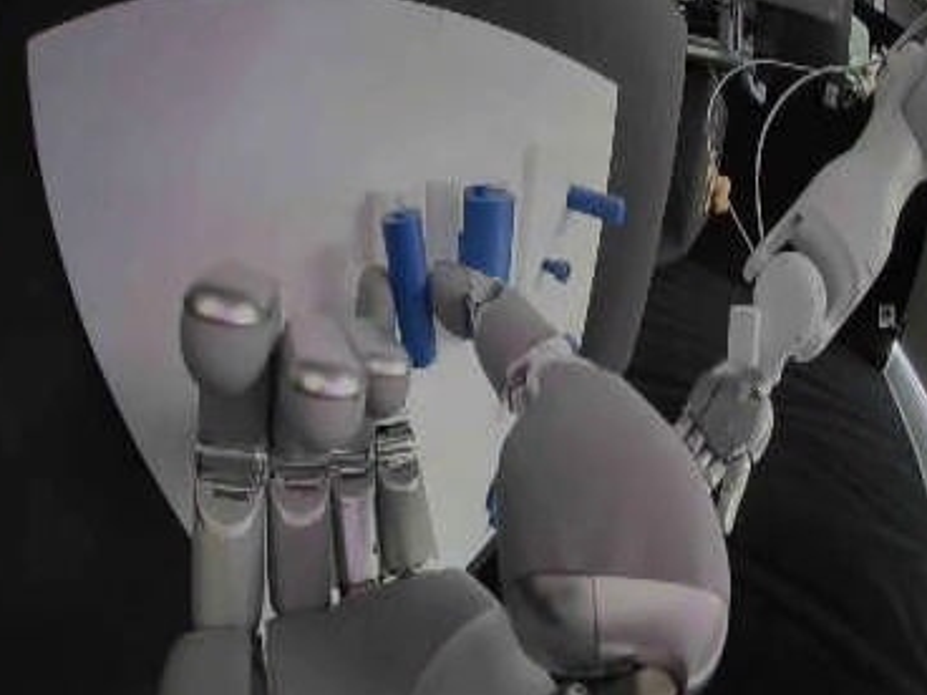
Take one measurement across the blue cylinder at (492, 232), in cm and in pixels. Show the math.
True size ≈ 2.2 cm
Endpoints: (463, 230), (511, 234)
Size in the image = sqrt((511 - 463)^2 + (234 - 230)^2) = 48 px
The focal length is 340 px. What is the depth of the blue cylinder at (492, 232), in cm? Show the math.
Distance = focal length * true size / size in the image = 340 * 2.2 / 48 = 15.6 cm
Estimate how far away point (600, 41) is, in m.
0.214
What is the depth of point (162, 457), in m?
0.107
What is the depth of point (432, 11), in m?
0.116
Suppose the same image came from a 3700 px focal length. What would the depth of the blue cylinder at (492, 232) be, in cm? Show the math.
Distance = focal length * true size / size in the image = 3700 * 2.2 / 48 = 169.6 cm
